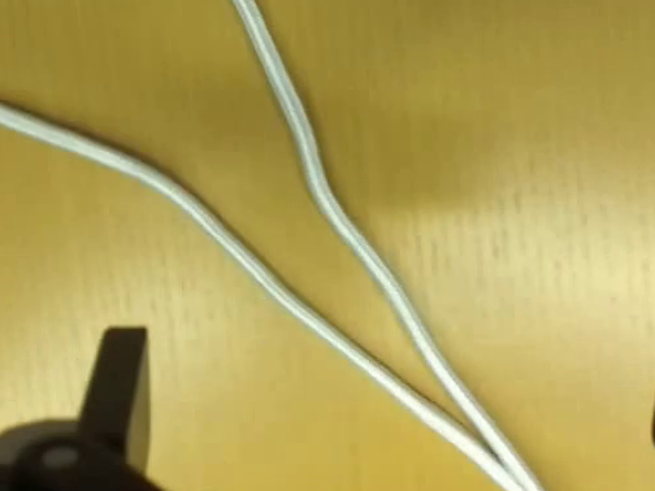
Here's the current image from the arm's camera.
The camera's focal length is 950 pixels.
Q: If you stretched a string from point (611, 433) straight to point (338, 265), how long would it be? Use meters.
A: about 0.107 meters
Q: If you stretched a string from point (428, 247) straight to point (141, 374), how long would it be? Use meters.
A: about 0.189 meters
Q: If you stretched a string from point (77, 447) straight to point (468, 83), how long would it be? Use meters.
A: about 0.220 meters
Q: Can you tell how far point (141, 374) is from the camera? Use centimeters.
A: about 13.9 centimeters
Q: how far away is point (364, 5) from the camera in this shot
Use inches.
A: about 11.9 inches
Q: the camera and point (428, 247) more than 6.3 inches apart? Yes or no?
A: yes
